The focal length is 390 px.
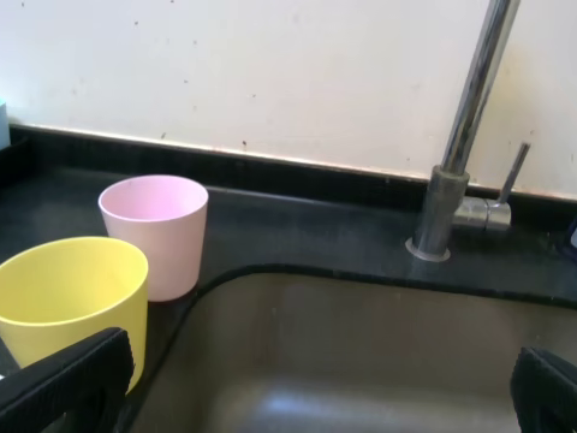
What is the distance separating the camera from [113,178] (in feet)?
1.53

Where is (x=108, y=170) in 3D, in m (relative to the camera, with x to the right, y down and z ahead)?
(-0.206, -0.053, 0.473)

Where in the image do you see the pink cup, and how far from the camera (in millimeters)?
(158,229), 265 millimeters

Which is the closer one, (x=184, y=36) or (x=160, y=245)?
(x=160, y=245)

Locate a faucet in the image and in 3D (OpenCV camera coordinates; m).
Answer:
(467, 132), at (0.152, -0.071, 0.322)

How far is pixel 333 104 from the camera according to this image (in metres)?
0.42

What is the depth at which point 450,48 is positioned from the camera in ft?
1.24

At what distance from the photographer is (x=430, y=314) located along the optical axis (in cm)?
30.9

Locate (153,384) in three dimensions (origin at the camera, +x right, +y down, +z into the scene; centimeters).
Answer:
(-8.0, 10.0, 24.0)

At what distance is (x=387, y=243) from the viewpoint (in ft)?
1.25

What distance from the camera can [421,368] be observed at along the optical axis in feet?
0.88

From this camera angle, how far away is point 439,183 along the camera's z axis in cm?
33.7

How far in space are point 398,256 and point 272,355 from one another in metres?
0.15

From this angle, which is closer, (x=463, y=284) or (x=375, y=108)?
(x=463, y=284)

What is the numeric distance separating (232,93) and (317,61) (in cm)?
9.7

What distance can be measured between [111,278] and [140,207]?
0.07 m

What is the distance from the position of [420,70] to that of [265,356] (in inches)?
12.26

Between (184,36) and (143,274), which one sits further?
(184,36)

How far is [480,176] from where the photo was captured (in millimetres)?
429
